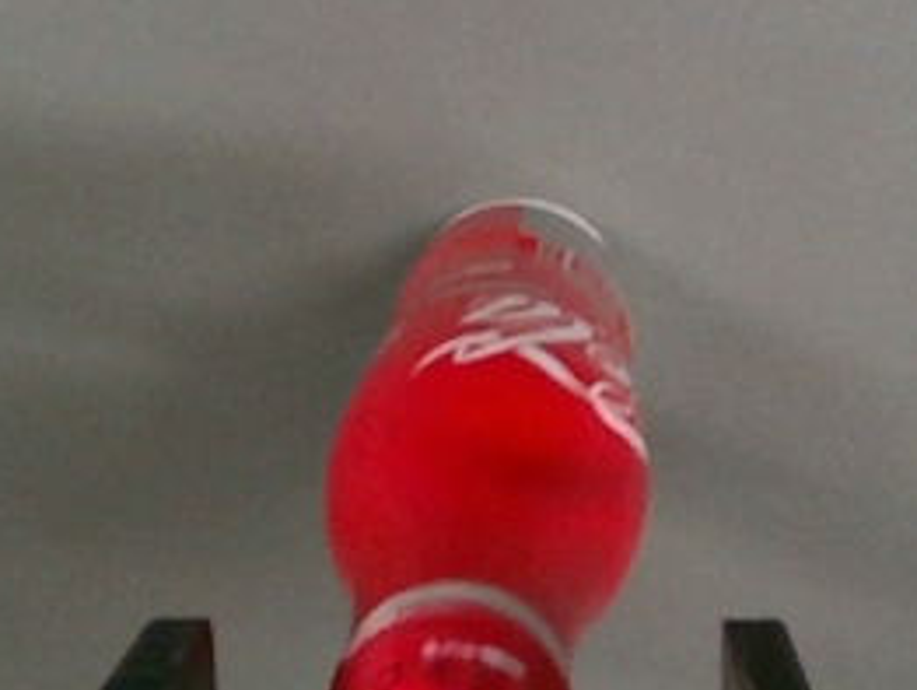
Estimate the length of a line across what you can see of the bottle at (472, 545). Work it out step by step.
Real size: about 4.4 cm
Edges: (329, 542), (633, 550)
Apparent size = sqrt((633 - 329)^2 + (550 - 542)^2) = 304 px
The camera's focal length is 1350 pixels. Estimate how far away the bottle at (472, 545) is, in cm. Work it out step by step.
Distance = focal length * real size / apparent size = 1350 * 4.4 / 304 = 19.5 cm
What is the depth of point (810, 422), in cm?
32.6
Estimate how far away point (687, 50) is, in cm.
30.8
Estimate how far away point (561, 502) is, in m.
0.187
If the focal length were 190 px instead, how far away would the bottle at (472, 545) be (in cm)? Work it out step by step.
Distance = focal length * real size / apparent size = 190 * 4.4 / 304 = 2.8 cm
